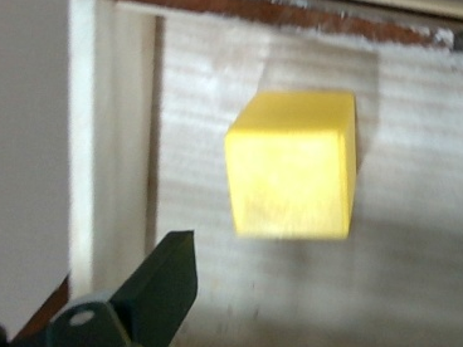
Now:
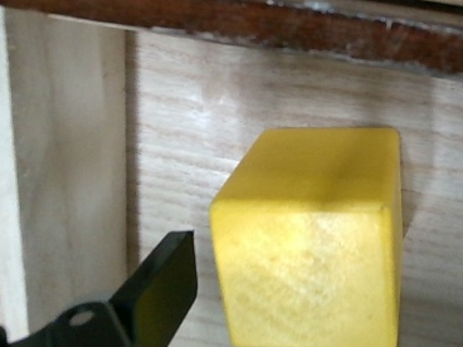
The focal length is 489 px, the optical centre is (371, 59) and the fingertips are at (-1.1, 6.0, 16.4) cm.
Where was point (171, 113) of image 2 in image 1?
[187, 80]
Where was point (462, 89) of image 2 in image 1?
[398, 64]
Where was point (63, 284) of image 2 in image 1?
[112, 199]
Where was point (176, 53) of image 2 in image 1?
[193, 35]
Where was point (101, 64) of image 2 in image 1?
[141, 42]
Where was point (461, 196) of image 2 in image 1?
[398, 142]
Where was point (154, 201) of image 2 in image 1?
[170, 148]
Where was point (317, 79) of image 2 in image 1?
[296, 56]
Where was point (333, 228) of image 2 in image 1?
[306, 148]
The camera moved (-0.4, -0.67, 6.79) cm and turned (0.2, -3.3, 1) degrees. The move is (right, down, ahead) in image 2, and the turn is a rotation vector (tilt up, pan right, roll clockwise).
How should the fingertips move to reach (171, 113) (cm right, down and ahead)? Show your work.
In image 1: (187, 80)
Lens distortion: small
Without the rotation = (187, 80) rotated by (-0.2, 3.3, -1) degrees = (219, 84)
Disparity in x = 219 − 171 = 48 px
Pixels from centre = 219 − 371 = -152 px
Depth = (focal length × move right − pixels from centre × move ahead) / disparity = (489 × (-0.4) − (-152) × 6.79) / 48 = (-195.6 − (-1032.08)) / 48 = 836.48 / 48 = 17.4 cm
Right of the camera = (x − centre x) × depth / focal length = (171 − 371) × 17.4 / 489 = -7.1 cm
Down from the camera = (y − centre y) × depth / focal length = (113 − 59) × 17.4 / 489 = 1.9 cm
From the fingertips = (right, down, depth) − fingertips = (-7.1, 1.9, 17.4) − (-1.1, 6.0, 16.4) = (-6.0, -4.1, 1.0) cm
Would the fingertips close on that exact spot? no
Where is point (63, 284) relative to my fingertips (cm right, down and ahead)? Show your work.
In image 1: (112, 199)
Lens distortion: small
Without the rotation = (112, 199) rotated by (-0.2, 3.3, -1) degrees = (149, 201)
Disparity in x = 149 − 63 = 86 px
Pixels from centre = 149 − 371 = -222 px
Depth = (focal length × move right − pixels from centre × move ahead) / disparity = (489 × (-0.4) − (-222) × 6.79) / 86 = (-195.6 − (-1507.38)) / 86 = 1311.78 / 86 = 15.3 cm
Right of the camera ≈ -9.8 cm
Down from the camera ≈ 7.1 cm
From the fingertips = (right, down, depth) − fingertips = (-9.8, 7.1, 15.3) − (-1.1, 6.0, 16.4) = (-8.7, 1.1, -1.1) cm
Would the fingertips close on that exact spot? no
